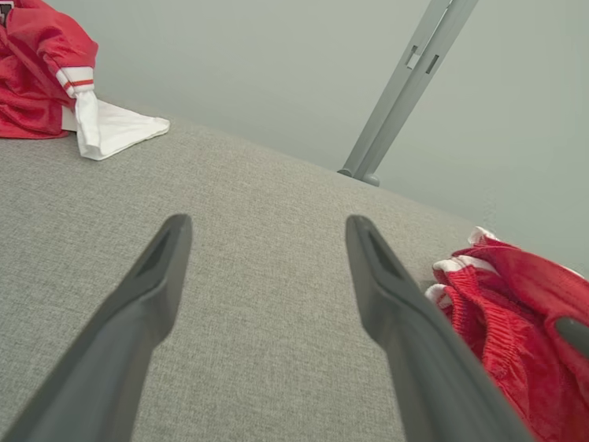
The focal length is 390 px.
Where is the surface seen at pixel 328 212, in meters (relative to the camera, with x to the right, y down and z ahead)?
(0.032, -0.009, 0.370)

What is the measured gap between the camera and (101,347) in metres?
0.064

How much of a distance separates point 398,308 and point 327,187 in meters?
0.342

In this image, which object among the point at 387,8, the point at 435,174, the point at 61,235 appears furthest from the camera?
the point at 435,174

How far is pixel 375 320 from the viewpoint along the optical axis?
88mm

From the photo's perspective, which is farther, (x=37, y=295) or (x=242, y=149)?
(x=242, y=149)

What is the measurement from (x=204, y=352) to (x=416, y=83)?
2.203ft

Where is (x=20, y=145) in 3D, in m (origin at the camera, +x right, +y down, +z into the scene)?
(-0.212, -0.058, 0.273)

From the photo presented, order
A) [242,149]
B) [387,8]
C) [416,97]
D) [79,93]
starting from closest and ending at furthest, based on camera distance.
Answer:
[79,93]
[242,149]
[387,8]
[416,97]

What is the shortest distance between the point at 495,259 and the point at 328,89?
50.8cm

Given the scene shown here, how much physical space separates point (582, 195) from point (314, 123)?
1.982ft

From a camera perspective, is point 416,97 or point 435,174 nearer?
point 416,97

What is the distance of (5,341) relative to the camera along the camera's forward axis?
0.559 ft

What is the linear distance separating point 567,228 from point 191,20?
917 mm

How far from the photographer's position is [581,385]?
0.773 feet

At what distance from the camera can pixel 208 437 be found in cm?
17.9

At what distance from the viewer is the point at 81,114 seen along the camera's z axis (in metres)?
0.272

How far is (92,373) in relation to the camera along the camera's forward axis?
0.196 feet

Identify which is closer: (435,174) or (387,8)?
(387,8)

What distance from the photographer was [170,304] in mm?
83

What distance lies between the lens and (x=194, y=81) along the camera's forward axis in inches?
27.51

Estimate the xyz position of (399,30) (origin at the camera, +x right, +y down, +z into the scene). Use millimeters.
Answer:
(181, -329, 664)

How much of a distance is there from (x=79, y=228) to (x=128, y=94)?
0.564 meters
